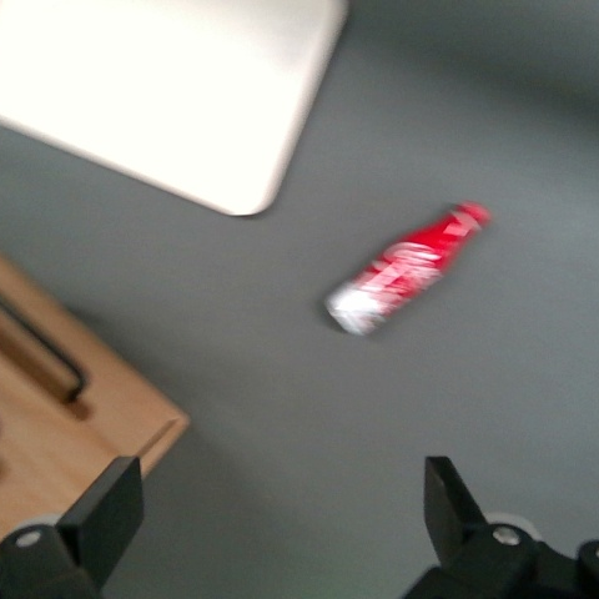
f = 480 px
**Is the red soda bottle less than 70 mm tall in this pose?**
Yes

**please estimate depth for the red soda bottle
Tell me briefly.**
Estimated at 520 mm.

